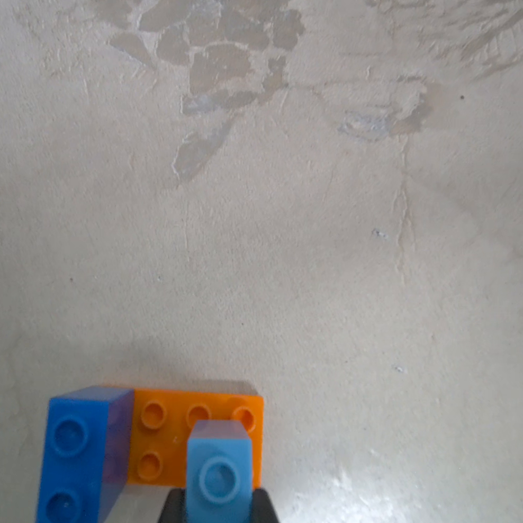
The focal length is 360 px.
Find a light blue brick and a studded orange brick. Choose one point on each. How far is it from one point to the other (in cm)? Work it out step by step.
Light blue brick: pixel (220, 459), depth ≈ 8.5 cm
Studded orange brick: pixel (167, 411), depth ≈ 12.7 cm
Offset in the image plane ≈ 1.9 cm
Depth offset = 12.7 - 8.5 = 4.2 cm
Total distance = sqrt(offset in the image plane^2 + depth offset^2) = sqrt(1.9^2 + 4.2^2) = 4.6 cm
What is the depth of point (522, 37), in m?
0.166
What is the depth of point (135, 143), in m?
0.151
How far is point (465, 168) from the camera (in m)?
0.156
